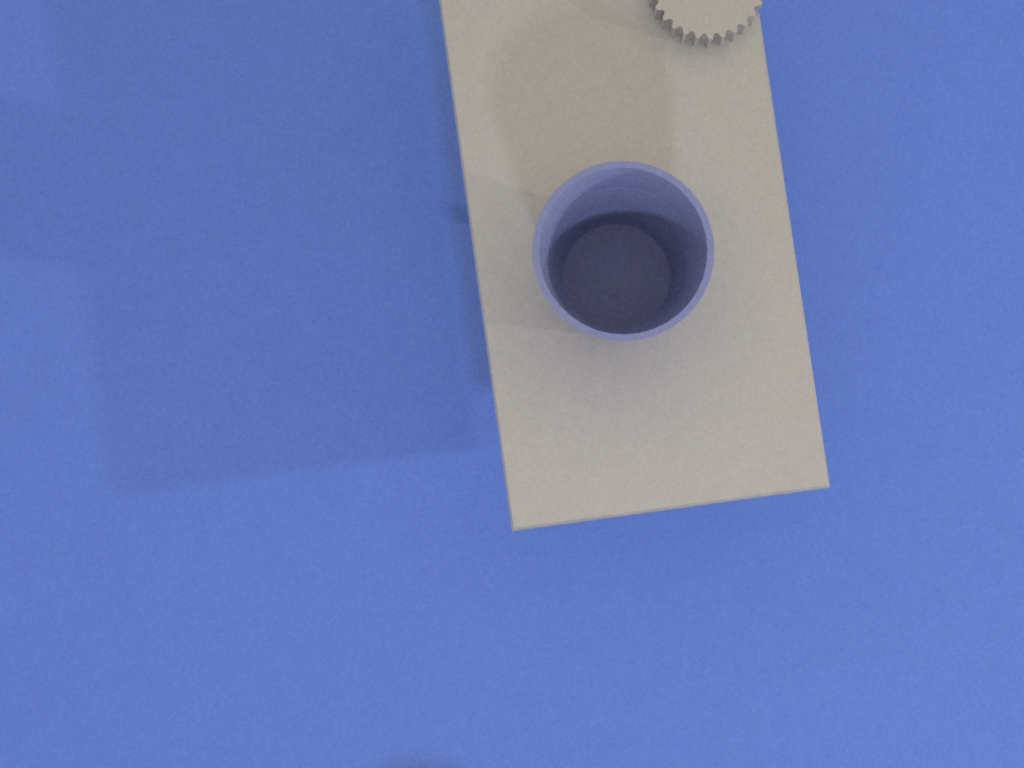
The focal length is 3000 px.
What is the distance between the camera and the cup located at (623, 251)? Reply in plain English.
Estimated at 1.36 m.

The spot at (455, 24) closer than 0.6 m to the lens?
nope

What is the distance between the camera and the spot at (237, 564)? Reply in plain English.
Roughly 1.43 m.

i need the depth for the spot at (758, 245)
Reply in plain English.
It's 1.36 m away.

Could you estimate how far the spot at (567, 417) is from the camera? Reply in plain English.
Around 1.35 m.

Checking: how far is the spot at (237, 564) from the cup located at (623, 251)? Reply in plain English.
Roughly 0.25 m.

